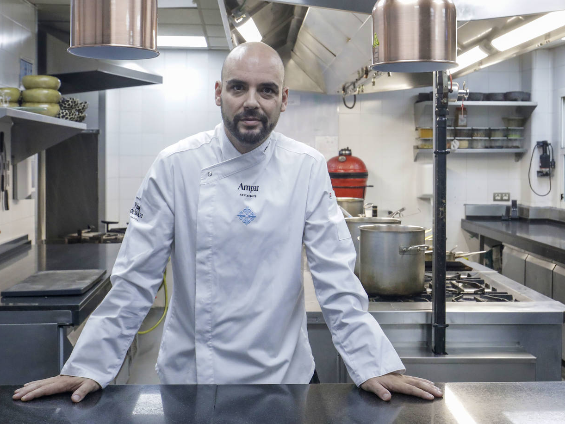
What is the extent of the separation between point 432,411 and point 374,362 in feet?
0.66

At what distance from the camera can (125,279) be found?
1397 millimetres

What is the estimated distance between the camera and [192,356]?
5.08 feet

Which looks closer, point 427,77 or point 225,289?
point 225,289

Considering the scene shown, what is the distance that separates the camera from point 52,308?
2143mm

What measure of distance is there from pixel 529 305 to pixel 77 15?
177 centimetres

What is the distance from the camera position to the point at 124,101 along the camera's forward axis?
19.6 ft

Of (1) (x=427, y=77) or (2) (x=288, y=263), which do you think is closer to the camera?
(2) (x=288, y=263)

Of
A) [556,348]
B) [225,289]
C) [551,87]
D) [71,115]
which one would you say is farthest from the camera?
[551,87]

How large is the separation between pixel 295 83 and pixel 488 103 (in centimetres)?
193

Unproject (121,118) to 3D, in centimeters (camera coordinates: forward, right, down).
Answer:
(598, -163, -94)

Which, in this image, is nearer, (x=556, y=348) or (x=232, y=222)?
(x=232, y=222)

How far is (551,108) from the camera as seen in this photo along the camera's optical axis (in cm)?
566

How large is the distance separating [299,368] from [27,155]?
2.74 meters

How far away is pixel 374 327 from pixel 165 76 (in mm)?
5081

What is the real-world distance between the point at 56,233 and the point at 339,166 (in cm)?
269

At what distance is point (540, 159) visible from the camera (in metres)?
5.62

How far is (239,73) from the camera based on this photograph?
142 centimetres

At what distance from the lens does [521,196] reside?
19.7 ft

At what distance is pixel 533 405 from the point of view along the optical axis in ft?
3.69

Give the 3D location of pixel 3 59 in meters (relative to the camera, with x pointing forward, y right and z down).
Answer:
(3.44, -1.62, -0.88)

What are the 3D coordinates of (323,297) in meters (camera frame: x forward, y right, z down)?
(1.47, 0.10, 0.21)

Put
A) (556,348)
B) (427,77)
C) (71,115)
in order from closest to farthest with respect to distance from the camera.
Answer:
(556,348)
(71,115)
(427,77)
